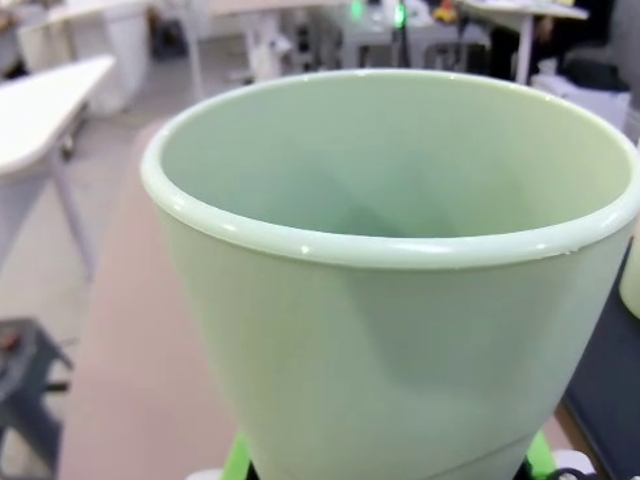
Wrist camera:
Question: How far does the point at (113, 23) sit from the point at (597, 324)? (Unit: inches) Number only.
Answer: 143.1

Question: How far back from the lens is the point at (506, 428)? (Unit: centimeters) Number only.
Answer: 6.8

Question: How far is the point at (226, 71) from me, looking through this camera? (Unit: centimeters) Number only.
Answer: 364.1

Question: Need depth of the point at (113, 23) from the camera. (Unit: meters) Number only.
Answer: 3.044

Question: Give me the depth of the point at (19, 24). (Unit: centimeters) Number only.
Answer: 245.5

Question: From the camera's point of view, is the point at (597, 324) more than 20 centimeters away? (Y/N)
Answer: Y

